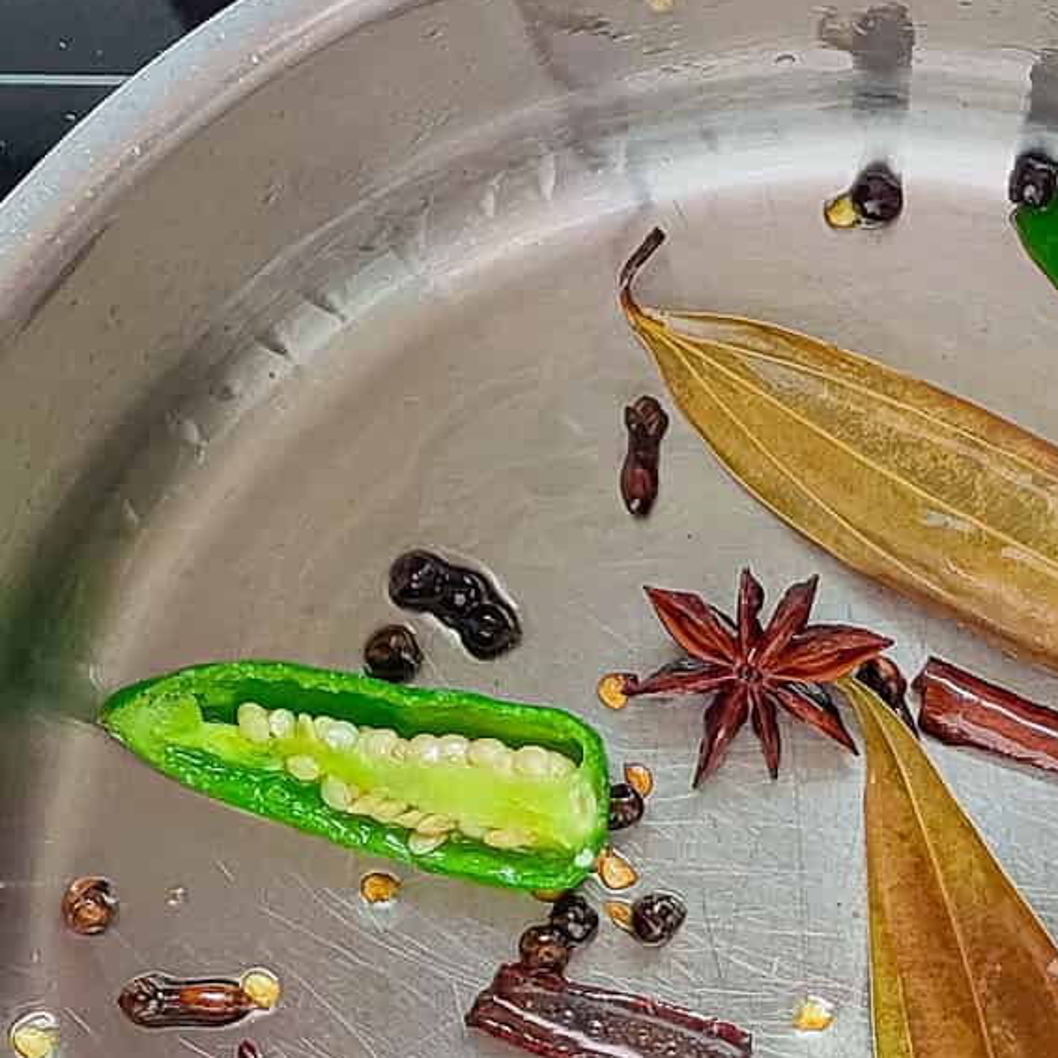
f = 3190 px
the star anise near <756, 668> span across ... 26 mm
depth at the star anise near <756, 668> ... 336 mm
